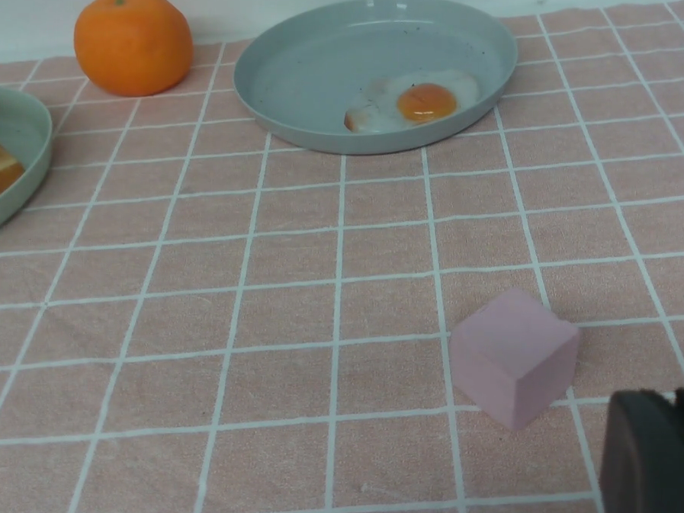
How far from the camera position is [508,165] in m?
0.385

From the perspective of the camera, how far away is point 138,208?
40.4cm

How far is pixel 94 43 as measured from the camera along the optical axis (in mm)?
477

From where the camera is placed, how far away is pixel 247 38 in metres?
0.555

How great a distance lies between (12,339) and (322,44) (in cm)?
30.3

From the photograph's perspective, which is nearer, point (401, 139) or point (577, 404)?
point (577, 404)

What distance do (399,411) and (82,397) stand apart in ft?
0.450

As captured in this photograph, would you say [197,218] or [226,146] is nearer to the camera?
[197,218]

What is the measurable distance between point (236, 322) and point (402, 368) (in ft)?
0.275

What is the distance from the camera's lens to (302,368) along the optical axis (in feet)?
0.973

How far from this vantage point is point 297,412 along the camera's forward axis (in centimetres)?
28.0

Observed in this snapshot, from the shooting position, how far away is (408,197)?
377 millimetres

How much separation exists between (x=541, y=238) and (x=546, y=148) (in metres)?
0.080

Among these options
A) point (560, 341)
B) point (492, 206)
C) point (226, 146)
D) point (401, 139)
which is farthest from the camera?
point (226, 146)

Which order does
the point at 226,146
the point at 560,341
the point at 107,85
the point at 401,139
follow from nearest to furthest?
1. the point at 560,341
2. the point at 401,139
3. the point at 226,146
4. the point at 107,85

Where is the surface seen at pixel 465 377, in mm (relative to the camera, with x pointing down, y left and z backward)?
(46, -46, -256)

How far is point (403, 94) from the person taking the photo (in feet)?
1.439

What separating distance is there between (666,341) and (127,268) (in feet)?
0.853

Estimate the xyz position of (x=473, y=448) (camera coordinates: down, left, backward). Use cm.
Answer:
(7.2, -4.9, -25.5)

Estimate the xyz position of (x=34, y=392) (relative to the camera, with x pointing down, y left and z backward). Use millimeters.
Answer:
(59, 133, -311)

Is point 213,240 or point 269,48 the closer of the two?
point 213,240

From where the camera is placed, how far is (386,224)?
0.362 meters

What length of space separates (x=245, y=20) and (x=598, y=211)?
335 millimetres
